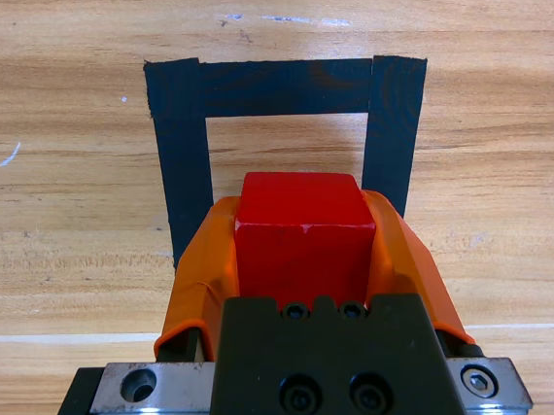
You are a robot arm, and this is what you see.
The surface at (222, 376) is 9.9 centimeters above the work surface.
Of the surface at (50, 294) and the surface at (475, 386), the surface at (475, 386) is higher.
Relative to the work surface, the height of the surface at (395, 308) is 8.5 centimeters.
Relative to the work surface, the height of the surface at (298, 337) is 9.1 centimeters.
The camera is 14.4 centimeters above the work surface.
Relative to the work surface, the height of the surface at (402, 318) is 8.7 centimeters.
